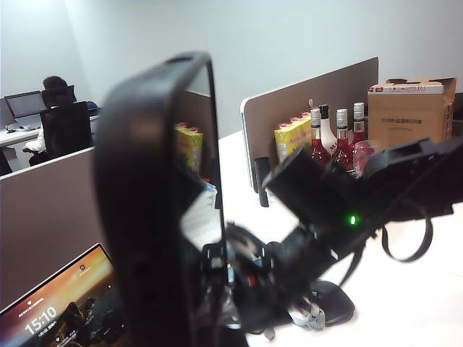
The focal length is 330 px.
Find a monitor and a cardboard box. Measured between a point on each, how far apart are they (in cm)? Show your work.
Monitor: at (26, 104), depth ≈ 355.7 cm
Cardboard box: at (409, 110), depth ≈ 114.2 cm
Gap across the image ≈ 291.9 cm
Depth gap = 355.7 - 114.2 = 241.5 cm
Straight-line distance = √(gap across the image² + depth gap²) = √(291.9² + 241.5²) = 378.9 cm
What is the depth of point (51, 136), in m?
2.90
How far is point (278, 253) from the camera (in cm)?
33.9
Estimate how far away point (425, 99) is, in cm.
109.0
